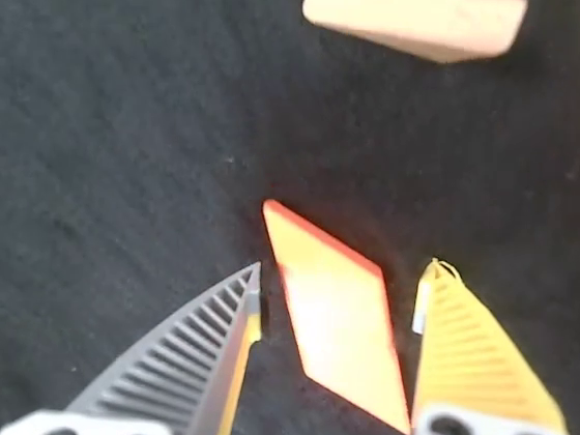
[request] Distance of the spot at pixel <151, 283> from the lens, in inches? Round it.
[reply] 5 inches
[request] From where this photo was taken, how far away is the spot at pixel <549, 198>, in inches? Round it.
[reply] 4 inches
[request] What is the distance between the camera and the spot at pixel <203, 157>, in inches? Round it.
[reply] 5 inches
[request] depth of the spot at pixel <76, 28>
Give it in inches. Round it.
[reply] 4 inches
